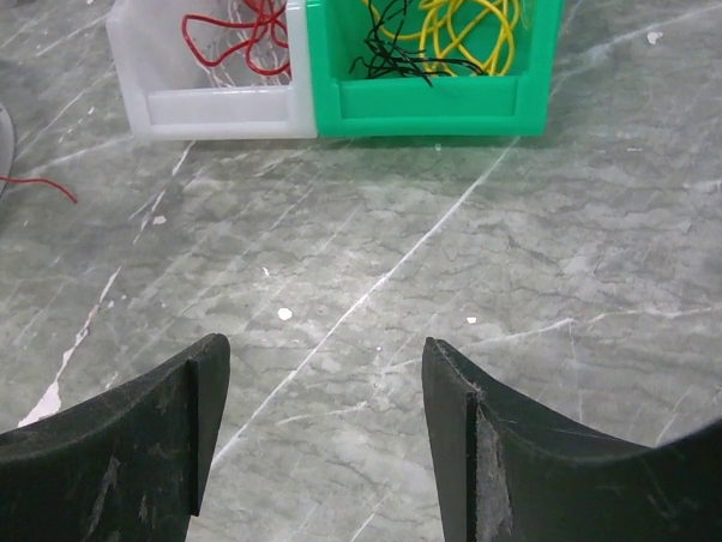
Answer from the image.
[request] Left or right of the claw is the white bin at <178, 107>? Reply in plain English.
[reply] The white bin at <178, 107> lies to the gripper's left.
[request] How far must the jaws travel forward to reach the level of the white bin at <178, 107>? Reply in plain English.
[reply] The axial distance from the jaws to the white bin at <178, 107> is 19.7 cm.
